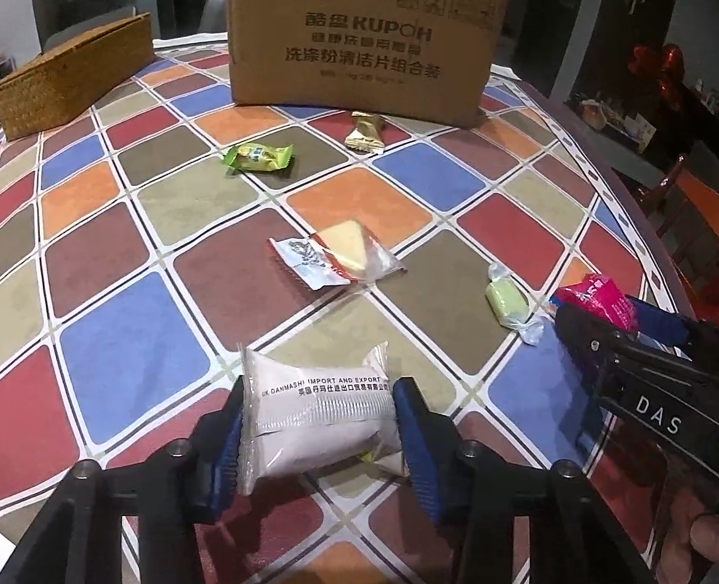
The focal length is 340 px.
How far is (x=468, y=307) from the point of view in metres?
0.167

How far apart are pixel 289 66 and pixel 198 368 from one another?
0.831 feet

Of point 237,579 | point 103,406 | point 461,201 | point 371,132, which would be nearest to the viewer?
point 237,579

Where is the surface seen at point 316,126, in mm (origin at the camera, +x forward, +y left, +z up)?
(256, 33, 138)

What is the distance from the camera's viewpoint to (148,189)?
0.189 meters

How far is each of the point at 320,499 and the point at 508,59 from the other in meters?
3.788

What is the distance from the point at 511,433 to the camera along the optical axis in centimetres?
13.0

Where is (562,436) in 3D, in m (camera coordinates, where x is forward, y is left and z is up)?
(0.131, -0.099, -0.068)

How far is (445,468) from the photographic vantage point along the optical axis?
0.239 feet

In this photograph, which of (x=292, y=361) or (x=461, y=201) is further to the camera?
(x=461, y=201)

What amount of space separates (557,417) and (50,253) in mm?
305

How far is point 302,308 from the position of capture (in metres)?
0.152

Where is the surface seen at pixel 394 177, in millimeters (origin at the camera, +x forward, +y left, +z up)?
(224, -25, 79)

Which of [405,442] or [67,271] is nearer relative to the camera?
[405,442]

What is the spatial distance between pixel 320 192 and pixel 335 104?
0.433ft

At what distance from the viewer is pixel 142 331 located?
132 millimetres

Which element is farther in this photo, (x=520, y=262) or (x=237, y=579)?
(x=520, y=262)

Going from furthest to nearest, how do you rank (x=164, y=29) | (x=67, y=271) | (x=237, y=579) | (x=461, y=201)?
1. (x=164, y=29)
2. (x=461, y=201)
3. (x=67, y=271)
4. (x=237, y=579)

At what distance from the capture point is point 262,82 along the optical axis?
25.0 cm

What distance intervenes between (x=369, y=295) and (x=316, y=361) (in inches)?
1.69

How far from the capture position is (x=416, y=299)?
0.165m

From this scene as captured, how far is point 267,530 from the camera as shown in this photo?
0.095m
